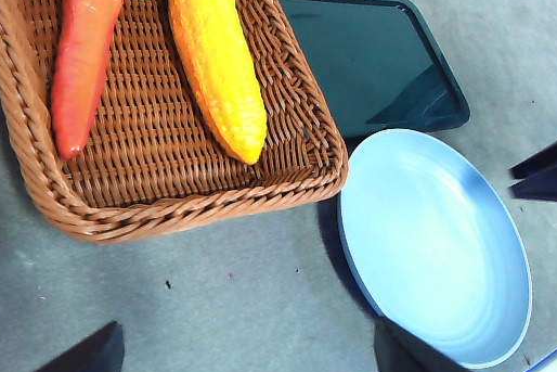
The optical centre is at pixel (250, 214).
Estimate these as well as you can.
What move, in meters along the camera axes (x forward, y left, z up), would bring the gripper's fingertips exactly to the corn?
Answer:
0.205, 0.031, 0.157
